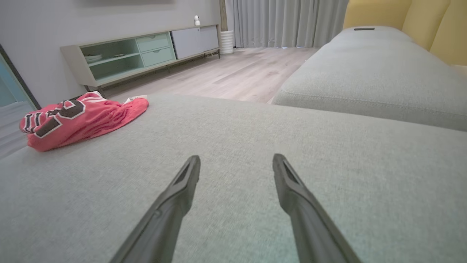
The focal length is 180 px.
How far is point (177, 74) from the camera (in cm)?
236.5
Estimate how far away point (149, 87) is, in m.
1.951
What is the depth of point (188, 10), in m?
2.711
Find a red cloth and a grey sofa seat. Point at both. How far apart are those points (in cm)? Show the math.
Red cloth: pixel (73, 121), depth ≈ 29.6 cm
Grey sofa seat: pixel (372, 75), depth ≈ 51.2 cm
Difference in the image plane ≈ 69.5 cm
Depth difference = 51.2 − 29.6 = 21.6 cm
Distance = √(difference in the image plane² + depth difference²) = √(69.5² + 21.6²) = 72.8 cm
